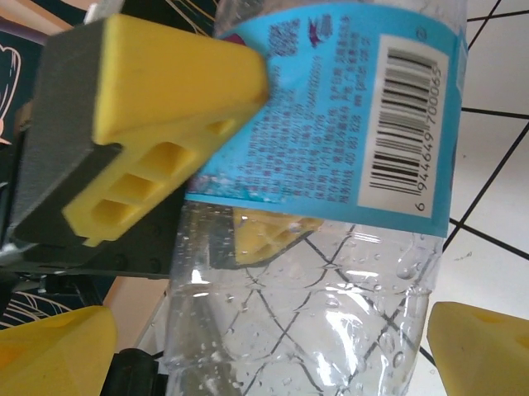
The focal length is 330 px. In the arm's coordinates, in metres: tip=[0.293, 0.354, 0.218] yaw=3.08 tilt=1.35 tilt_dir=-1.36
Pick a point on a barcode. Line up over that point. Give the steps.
Barcode: at (399, 172)
Where the gripper would land: (271, 321)
Error right in the picture ≈ 0.052 m
Error up in the picture ≈ 0.014 m
Picture right, in the arm's axes = (cos(yaw), sin(yaw)) = (cos(3.08), sin(3.08)) = (-0.998, 0.062)
Picture up, in the arm's axes = (-sin(yaw), cos(yaw)) = (-0.062, -0.998)
Move = error right × picture right + error up × picture up = 0.052 × (-0.998, 0.062) + 0.014 × (-0.062, -0.998) = (-0.053, -0.011) m
Goal = tip + move = (0.293, 0.354) + (-0.053, -0.011) = (0.240, 0.343) m
Length of the move = √((-0.053)² + (-0.011)²) = 0.054 m
Lined up already (within 0.02 m)? 0.054 ≥ 0.02, so no
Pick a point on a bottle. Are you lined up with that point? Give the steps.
Bottle: at (293, 303)
Where the gripper would land: (271, 321)
Error right in the picture ≈ 0.017 m
Error up in the picture ≈ -0.003 m
Picture right, in the arm's axes = (cos(yaw), sin(yaw)) = (cos(3.08), sin(3.08)) = (-0.998, 0.062)
Picture up, in the arm's axes = (-sin(yaw), cos(yaw)) = (-0.062, -0.998)
Move = error right × picture right + error up × picture up = 0.017 × (-0.998, 0.062) + (-0.003) × (-0.062, -0.998) = (-0.017, 0.004) m
Goal = tip + move = (0.293, 0.354) + (-0.017, 0.004) = (0.276, 0.358) m
Length of the move = √((-0.017)² + 0.004²) = 0.017 m
Lined up (within 0.02 m)? 0.017 < 0.02, so yes
